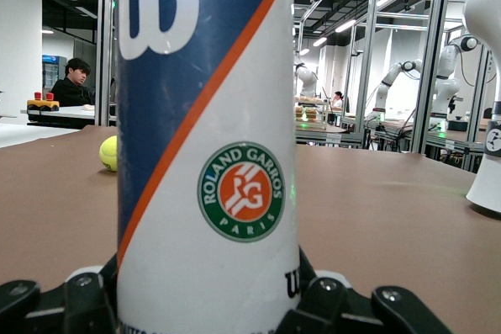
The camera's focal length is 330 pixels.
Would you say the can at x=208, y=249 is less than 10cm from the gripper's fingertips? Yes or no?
Yes.
